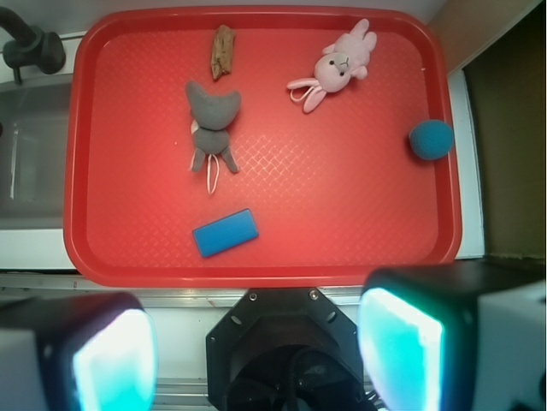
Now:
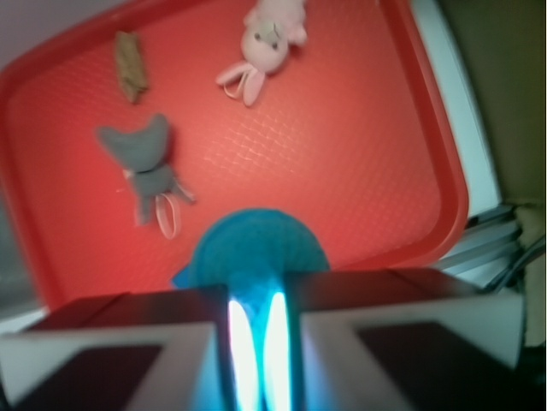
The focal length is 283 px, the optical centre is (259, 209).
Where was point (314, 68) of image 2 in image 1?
[364, 102]
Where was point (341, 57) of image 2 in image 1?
[386, 101]
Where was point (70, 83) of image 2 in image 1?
[167, 48]
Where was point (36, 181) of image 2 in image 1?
[106, 112]
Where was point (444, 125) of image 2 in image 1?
[452, 174]
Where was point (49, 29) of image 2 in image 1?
[169, 0]
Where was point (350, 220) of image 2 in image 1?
[361, 227]
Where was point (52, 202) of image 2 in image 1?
[113, 134]
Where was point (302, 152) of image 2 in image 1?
[336, 161]
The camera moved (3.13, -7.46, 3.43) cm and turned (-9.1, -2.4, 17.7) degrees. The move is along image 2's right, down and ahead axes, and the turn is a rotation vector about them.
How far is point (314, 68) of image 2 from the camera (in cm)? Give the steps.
Match in image 1: (364, 102)
Lens distortion: small
Without the rotation = (364, 102) rotated by (9.1, 2.4, -17.7) degrees = (338, 13)
Shift in y = 13 - 68 = -55 px
Pixels from centre = 13 - 209 = -196 px
Depth = (focal length * move down - pixels from centre * move ahead) / shift = (283 * (-7.46) - (-196) * 3.43) / (-55) = (-2111.18 - (-672.28)) / (-55) = -1438.9 / (-55) = 26.2 cm
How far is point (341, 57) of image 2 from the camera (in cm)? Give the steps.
Match in image 1: (386, 101)
Lens distortion: small
Without the rotation = (386, 101) rotated by (9.1, 2.4, -17.7) degrees = (362, 3)
Shift in y = 3 - 57 = -54 px
Pixels from centre = 3 - 209 = -206 px
Depth = (focal length * move down - pixels from centre * move ahead) / shift = (283 * (-7.46) - (-206) * 3.43) / (-54) = (-2111.18 - (-706.58)) / (-54) = -1404.6 / (-54) = 26.0 cm
